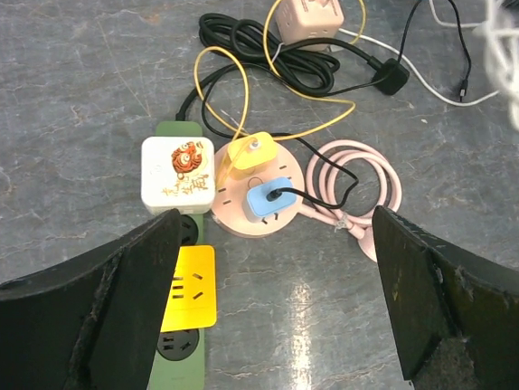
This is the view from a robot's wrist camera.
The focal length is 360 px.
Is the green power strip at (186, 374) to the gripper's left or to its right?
left
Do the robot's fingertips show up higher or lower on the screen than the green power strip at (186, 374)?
higher
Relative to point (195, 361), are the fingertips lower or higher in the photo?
higher
